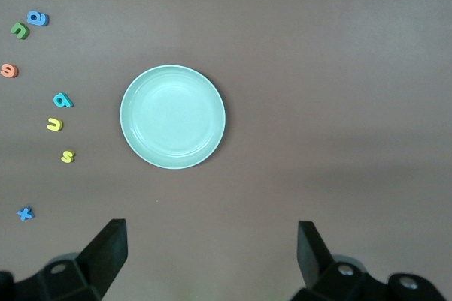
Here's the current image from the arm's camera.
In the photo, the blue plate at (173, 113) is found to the left of the gripper.
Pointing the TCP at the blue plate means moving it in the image up.
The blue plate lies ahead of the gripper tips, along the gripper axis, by 16.1 inches.
